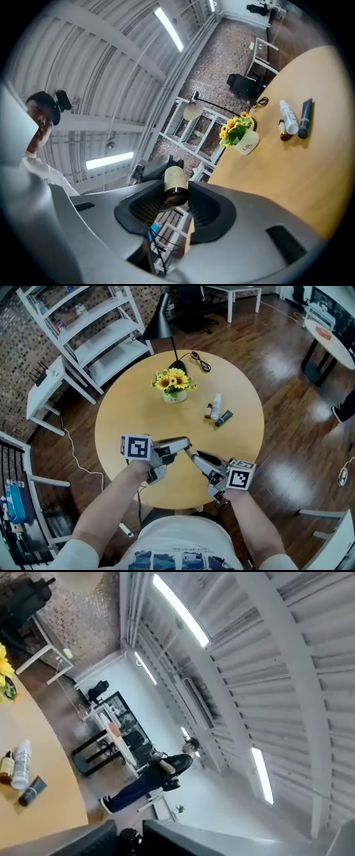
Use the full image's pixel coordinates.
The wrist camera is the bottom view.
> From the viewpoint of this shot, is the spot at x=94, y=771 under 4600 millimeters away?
Yes.
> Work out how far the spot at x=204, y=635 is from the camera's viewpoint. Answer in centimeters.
Approx. 198.7 centimeters.
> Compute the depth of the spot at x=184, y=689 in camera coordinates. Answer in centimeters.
Approx. 412.1 centimeters.
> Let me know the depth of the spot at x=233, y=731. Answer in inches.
Approx. 133.5 inches.
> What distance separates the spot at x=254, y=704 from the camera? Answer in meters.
Approx. 2.881 meters.
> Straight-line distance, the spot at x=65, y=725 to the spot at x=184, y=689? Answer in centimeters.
Approx. 290.0 centimeters.
